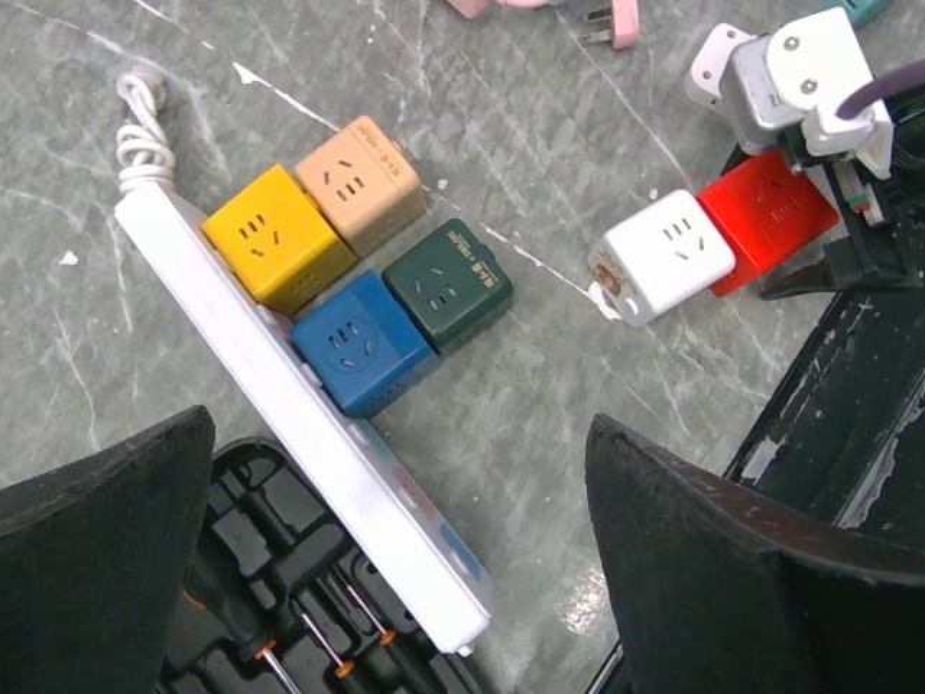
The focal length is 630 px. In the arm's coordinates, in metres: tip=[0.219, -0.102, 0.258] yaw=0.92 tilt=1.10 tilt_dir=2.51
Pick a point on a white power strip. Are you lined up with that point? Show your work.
White power strip: at (419, 555)
Spot straight below the gripper: (433, 461)
Gap right in the picture ≈ -0.004 m
Gap up in the picture ≈ -0.049 m
Picture right, in the arm's axes = (cos(yaw), sin(yaw)) = (cos(0.92), sin(0.92)) = (0.606, 0.796)
Picture up, in the arm's axes = (-sin(yaw), cos(yaw)) = (-0.796, 0.606)
Move = gap right × picture right + gap up × picture up = -0.004 × (0.606, 0.796) + (-0.049) × (-0.796, 0.606) = (0.037, -0.033) m
Target = tip + move = (0.219, -0.102) + (0.037, -0.033) = (0.256, -0.135) m
Length of the move = √(0.037² + (-0.033)²) = 0.050 m
Lined up (within 0.02 m)? 0.050 ≥ 0.02, so no
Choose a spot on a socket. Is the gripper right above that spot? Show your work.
Socket: at (360, 180)
Spot straight below the gripper: (433, 461)
Gap right in the picture ≈ -0.042 m
Gap up in the picture ≈ 0.159 m
Picture right, in the arm's axes = (cos(yaw), sin(yaw)) = (cos(0.92), sin(0.92)) = (0.606, 0.796)
Picture up, in the arm's axes = (-sin(yaw), cos(yaw)) = (-0.796, 0.606)
Move = gap right × picture right + gap up × picture up = -0.042 × (0.606, 0.796) + 0.159 × (-0.796, 0.606) = (-0.152, 0.063) m
Target = tip + move = (0.219, -0.102) + (-0.152, 0.063) = (0.067, -0.039) m
Length of the move = √((-0.152)² + 0.063²) = 0.165 m
Lined up (within 0.02 m)? 0.165 ≥ 0.02, so no
